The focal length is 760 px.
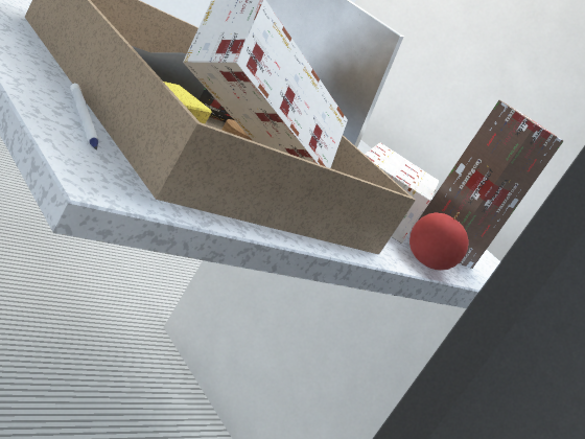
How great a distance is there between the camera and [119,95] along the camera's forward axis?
72.2 centimetres

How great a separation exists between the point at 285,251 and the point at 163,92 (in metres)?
0.181

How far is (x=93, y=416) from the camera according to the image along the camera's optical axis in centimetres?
147.4

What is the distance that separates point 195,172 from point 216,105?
28.9cm

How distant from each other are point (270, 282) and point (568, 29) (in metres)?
0.789

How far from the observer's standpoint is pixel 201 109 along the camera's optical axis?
2.713 feet

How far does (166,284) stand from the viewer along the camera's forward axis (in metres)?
2.086

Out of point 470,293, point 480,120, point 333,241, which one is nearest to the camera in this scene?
point 333,241

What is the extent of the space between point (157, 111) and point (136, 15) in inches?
14.02

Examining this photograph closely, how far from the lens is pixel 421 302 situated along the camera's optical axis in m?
1.358

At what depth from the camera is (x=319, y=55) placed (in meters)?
1.096

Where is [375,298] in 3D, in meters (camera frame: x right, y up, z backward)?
(0.157, -0.149, -1.434)

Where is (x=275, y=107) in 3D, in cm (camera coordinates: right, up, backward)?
(-1.7, 11.1, -75.3)

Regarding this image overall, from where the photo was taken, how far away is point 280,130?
788 mm

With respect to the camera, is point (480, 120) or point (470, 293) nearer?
point (470, 293)

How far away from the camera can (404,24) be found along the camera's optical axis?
1.509 m
